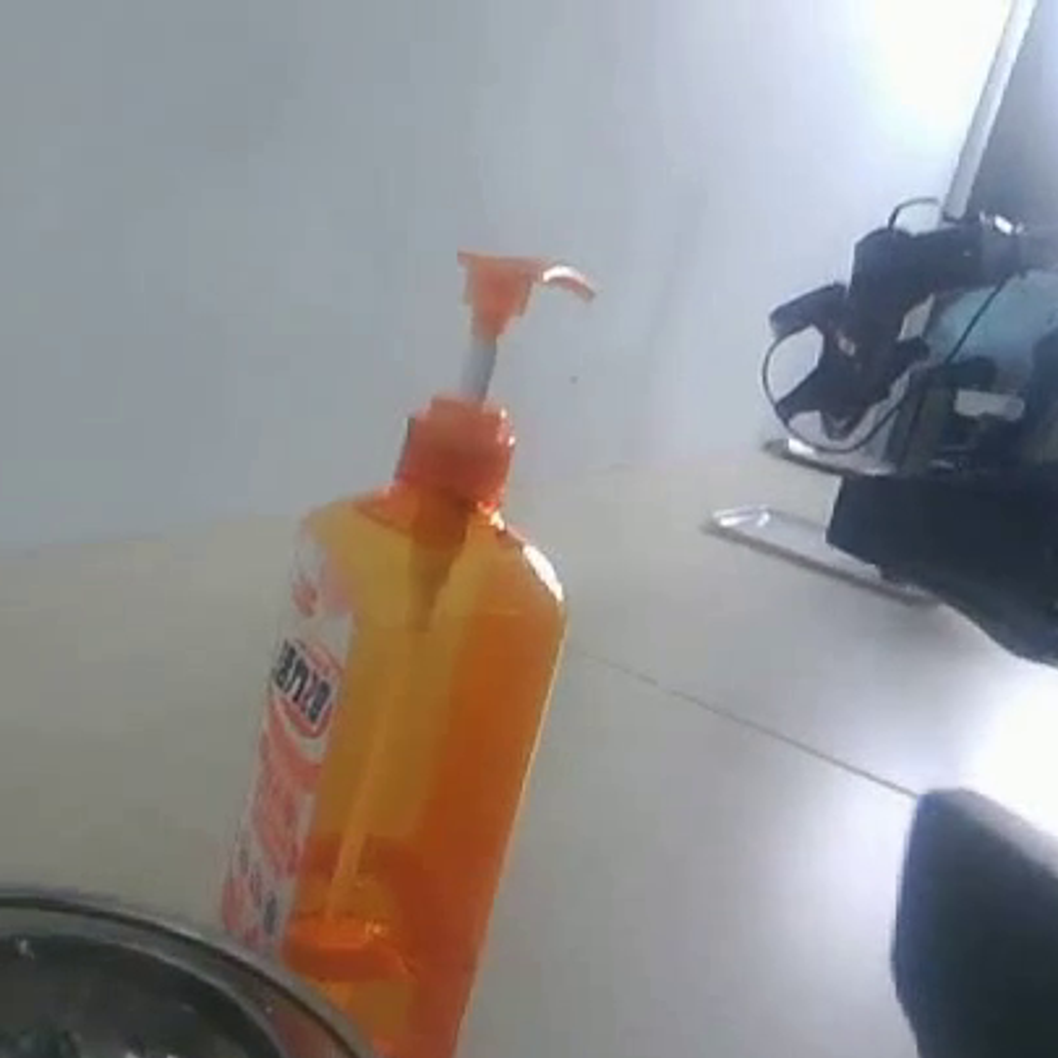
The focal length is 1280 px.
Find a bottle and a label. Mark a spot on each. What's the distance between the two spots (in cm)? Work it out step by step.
Bottle: pixel (411, 672), depth ≈ 35.2 cm
Label: pixel (306, 667), depth ≈ 36.7 cm
Offset in the image plane ≈ 3.0 cm
Depth offset = 36.7 − 35.2 = 1.5 cm
Total distance = √(offset in the image plane² + depth offset²) = √(3.0² + 1.5²) = 3.4 cm
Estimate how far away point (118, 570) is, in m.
0.884
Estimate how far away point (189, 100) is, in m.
0.831
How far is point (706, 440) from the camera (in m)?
1.656
